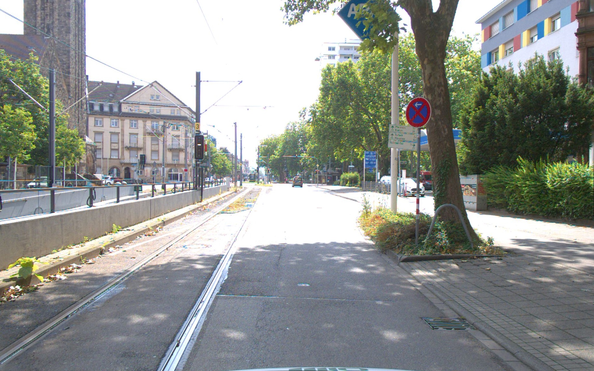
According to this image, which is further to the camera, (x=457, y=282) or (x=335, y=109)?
(x=335, y=109)

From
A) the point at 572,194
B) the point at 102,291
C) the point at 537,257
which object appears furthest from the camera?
the point at 572,194

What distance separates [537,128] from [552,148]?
1068 millimetres

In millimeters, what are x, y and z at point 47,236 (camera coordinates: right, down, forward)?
(-4366, 882, 8564)

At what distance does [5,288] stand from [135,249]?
4.29 meters

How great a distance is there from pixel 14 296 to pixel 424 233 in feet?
24.3

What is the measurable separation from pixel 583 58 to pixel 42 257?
2490 centimetres

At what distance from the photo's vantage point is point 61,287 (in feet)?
22.5

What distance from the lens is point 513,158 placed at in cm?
2079

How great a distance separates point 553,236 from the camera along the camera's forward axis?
39.9 ft

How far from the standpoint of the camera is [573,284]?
23.0 ft

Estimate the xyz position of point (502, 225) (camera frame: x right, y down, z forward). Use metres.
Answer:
(5.97, 1.23, 14.88)

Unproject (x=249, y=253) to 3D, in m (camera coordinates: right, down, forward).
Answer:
(-1.08, 1.38, 10.23)

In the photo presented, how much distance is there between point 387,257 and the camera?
10.2 metres

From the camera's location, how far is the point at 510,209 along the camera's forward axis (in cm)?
2055

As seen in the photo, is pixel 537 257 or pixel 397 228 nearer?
pixel 537 257

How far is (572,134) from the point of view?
20167 mm

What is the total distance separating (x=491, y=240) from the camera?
11215 millimetres

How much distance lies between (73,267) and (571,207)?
14968 mm

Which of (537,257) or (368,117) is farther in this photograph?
(368,117)

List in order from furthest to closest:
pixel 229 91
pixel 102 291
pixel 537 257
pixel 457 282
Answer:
1. pixel 229 91
2. pixel 537 257
3. pixel 457 282
4. pixel 102 291

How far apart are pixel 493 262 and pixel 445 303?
2.71 meters

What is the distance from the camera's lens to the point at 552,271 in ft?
25.8
